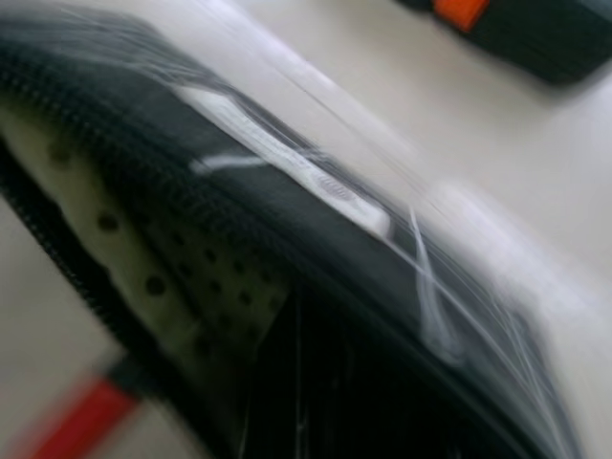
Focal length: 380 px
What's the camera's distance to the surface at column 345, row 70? ~0.228 meters.
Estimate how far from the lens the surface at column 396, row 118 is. ~0.223 meters.
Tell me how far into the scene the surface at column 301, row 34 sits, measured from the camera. ~0.230 meters.
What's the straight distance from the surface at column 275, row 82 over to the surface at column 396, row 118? ~0.074 meters.
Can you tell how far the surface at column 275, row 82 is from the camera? ~0.206 meters.
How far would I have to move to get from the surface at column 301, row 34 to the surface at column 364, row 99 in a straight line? ~0.057 meters.
